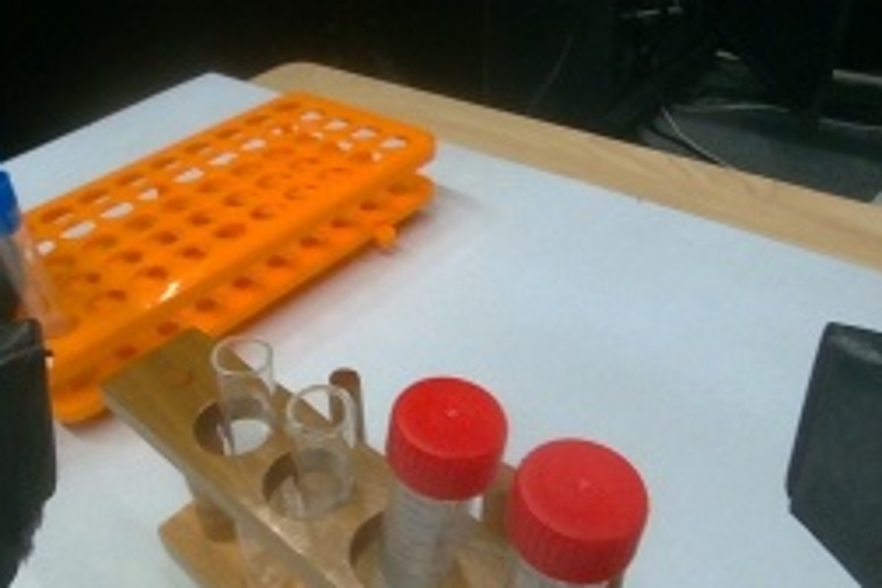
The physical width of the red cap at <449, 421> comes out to 1.9 centimetres.
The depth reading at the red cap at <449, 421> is 13.2 centimetres.
